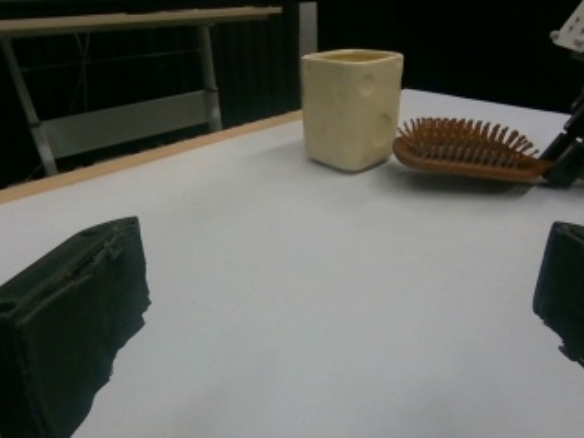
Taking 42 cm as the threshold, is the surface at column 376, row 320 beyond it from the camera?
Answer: no
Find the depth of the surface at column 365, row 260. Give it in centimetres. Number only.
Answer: 27.9
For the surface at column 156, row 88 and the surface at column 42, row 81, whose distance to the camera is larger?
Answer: surface at column 156, row 88
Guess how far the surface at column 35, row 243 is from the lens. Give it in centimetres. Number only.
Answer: 31.3
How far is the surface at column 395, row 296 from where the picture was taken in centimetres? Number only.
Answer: 24.4
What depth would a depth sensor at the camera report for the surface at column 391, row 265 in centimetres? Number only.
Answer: 27.2
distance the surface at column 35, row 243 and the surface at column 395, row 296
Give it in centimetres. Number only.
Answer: 27.5
